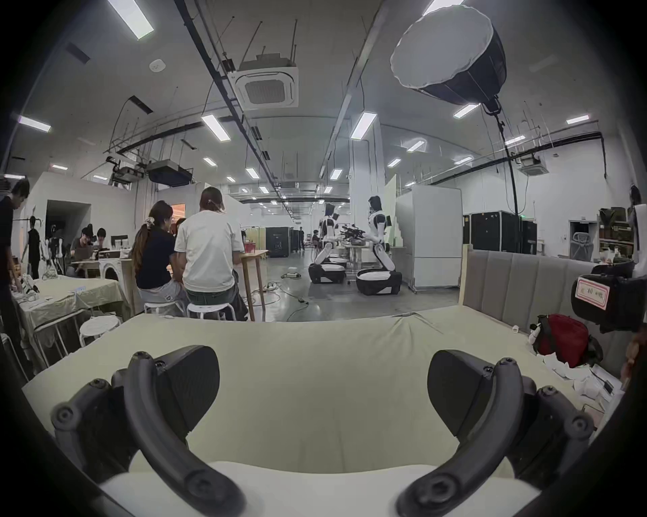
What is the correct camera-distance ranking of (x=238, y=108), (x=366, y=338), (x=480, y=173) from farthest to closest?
(x=480, y=173) → (x=238, y=108) → (x=366, y=338)

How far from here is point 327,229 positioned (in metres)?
3.532

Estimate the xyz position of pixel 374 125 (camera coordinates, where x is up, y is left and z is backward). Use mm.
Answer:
(4475, -1679, -5261)

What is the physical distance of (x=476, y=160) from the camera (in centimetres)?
520.3

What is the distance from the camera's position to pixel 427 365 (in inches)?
19.73

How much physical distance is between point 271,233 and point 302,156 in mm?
3355

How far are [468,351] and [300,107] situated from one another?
20.559 feet

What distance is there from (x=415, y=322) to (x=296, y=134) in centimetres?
692.8

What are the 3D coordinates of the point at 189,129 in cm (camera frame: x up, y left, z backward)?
(305.8, 317.0, -308.1)

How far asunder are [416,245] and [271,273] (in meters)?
3.354

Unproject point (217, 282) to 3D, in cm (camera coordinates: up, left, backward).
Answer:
(-15.5, 69.2, -111.5)

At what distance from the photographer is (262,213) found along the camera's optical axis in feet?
24.109

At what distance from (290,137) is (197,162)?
3.699 metres

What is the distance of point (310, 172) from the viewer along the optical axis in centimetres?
776.1

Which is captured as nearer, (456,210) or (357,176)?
(456,210)

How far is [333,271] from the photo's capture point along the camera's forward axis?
3.557 m

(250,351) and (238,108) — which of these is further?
(238,108)

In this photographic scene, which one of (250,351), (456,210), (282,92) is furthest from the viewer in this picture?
(456,210)

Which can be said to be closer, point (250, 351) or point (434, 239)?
point (250, 351)

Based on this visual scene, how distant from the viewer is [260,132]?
5518mm

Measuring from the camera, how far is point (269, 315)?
2110mm

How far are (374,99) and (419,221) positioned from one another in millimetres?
4006

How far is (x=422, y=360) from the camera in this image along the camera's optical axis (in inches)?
21.05
